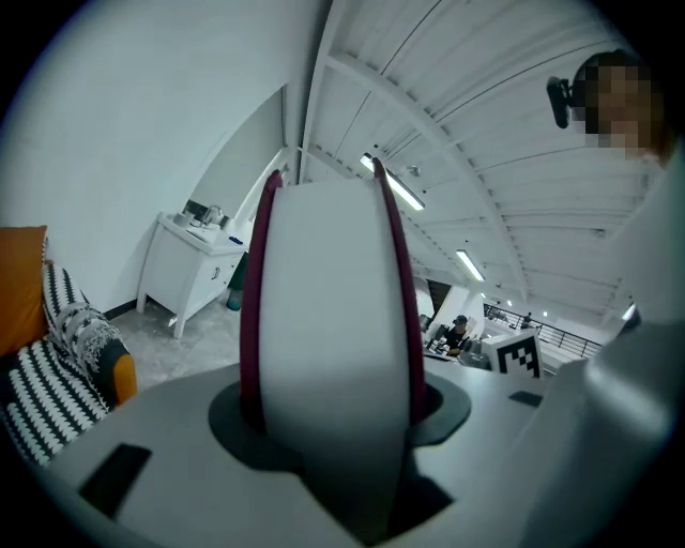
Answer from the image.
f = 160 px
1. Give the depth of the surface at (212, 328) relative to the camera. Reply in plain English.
The depth of the surface at (212, 328) is 126.4cm.
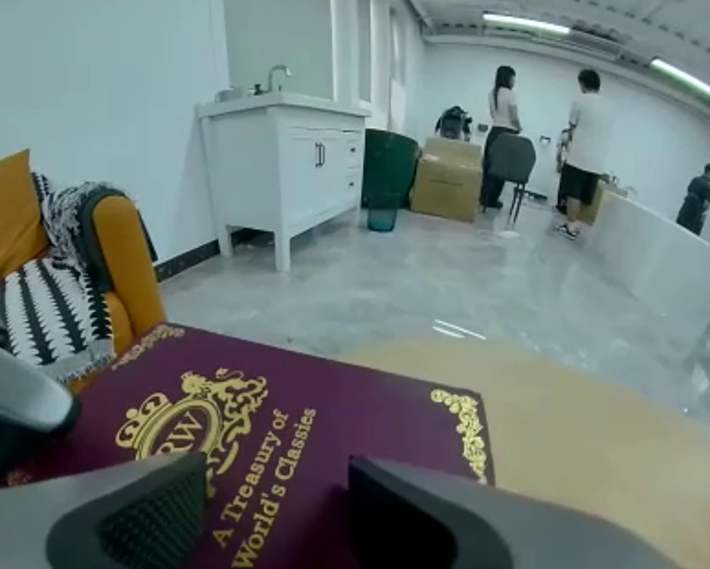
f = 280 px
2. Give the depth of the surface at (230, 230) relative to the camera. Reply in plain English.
The depth of the surface at (230, 230) is 142.2cm.
